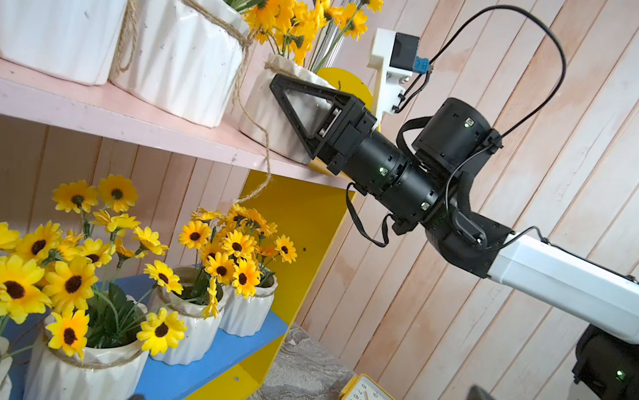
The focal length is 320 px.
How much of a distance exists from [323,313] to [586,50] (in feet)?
2.64

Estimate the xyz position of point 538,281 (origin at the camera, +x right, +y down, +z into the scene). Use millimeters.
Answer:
(233, 83, 344)

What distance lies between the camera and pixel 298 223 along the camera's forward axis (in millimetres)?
532

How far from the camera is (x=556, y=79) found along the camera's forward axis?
689 millimetres

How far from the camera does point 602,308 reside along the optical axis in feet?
1.12

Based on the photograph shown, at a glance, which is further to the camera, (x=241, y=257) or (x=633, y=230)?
(x=633, y=230)

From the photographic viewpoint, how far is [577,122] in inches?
26.44

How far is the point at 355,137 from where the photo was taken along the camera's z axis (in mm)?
304

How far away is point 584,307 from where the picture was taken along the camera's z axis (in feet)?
1.13

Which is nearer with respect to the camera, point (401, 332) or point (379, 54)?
point (379, 54)

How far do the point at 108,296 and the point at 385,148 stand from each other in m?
0.29

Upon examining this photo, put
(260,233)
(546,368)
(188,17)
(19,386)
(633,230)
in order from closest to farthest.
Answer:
(188,17) → (19,386) → (260,233) → (633,230) → (546,368)

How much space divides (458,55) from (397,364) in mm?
712

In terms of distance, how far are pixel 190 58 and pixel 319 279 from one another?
740mm

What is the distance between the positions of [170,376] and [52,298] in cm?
18.0

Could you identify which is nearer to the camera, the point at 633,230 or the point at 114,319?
the point at 114,319

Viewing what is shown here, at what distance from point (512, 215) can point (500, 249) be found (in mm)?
440

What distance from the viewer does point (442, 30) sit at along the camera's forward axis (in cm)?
78.1

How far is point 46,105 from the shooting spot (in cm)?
12.7

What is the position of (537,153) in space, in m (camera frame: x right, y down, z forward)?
(0.458, -0.090, 0.696)

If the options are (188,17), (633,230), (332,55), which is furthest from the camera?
(332,55)

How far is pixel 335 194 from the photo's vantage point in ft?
1.66

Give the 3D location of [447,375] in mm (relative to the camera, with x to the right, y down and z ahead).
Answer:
(305, 395, 746)
